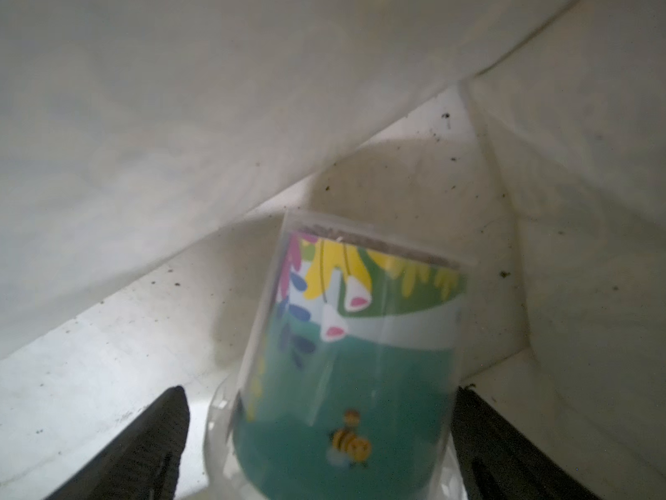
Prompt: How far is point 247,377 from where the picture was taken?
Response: 9.7 centimeters

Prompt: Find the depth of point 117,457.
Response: 6.4 centimeters

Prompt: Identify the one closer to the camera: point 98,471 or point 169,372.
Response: point 98,471

